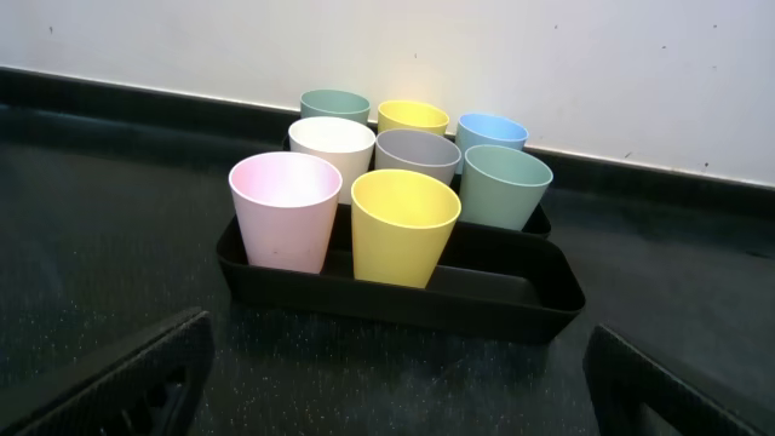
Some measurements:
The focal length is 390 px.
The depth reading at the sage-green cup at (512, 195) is 32 centimetres.
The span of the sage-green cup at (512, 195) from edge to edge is 7 centimetres.
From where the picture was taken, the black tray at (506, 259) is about 34 centimetres away.
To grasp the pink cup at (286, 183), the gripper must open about 6 centimetres.
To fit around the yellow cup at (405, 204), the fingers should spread 6 centimetres.
